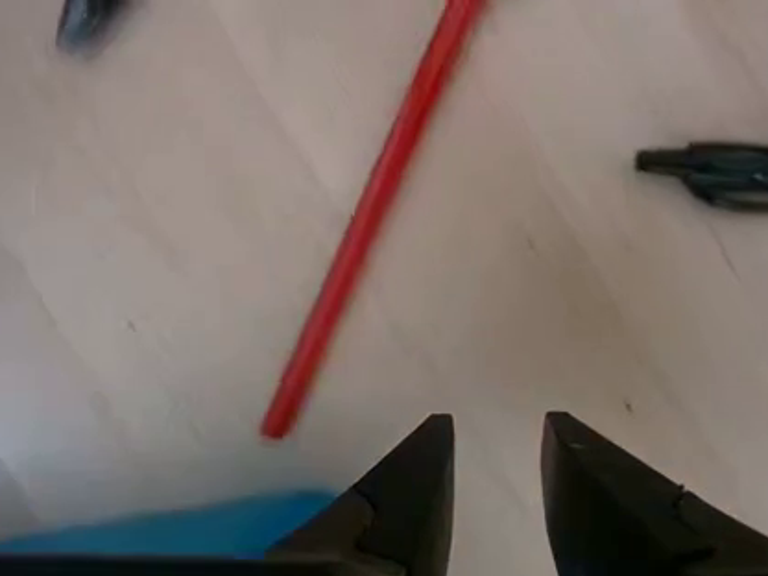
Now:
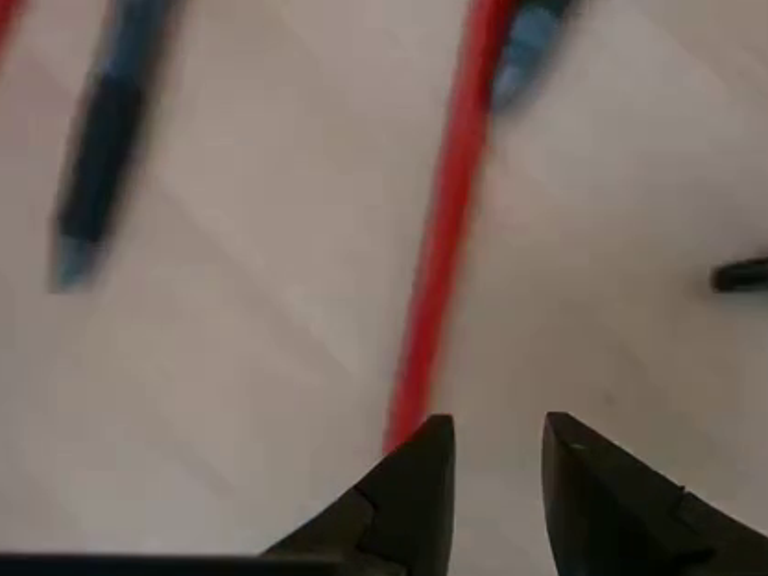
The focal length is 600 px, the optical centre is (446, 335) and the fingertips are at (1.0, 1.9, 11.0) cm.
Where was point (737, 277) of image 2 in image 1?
[653, 161]
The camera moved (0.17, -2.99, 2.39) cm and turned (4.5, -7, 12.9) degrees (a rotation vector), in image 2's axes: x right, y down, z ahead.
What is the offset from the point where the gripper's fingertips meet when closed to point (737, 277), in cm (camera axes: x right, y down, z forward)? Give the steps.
Same point in image 1: (653, 161)
Lens distortion: small
With the camera's turn undone = (653, 161) rotated by (-4.5, 7, -12.9) degrees = (692, 153)
Disparity in y = 153 - 277 = -124 px
Pixels from centre = 153 - 335 = -182 px
Depth = (focal length · move down - pixels from centre · move ahead) / disparity = (600 · (-2.99) - (-182) · 2.39) / (-124) = (-1794 - (-434.98)) / (-124) = -1359.02 / (-124) = 11.0 cm
Right of the camera = (x - centre x) · depth / focal length = (737 - 446) · 11.0 / 600 = 5.3 cm
Down from the camera = (y - centre y) · depth / focal length = (277 - 335) · 11.0 / 600 = -1.1 cm
From the fingertips = (right, down, depth) - fingertips = (5.3, -1.1, 11.0) - (1.0, 1.9, 11.0) = (4.3, -3.0, 0.0) cm
Would the fingertips close on that exact spot? no
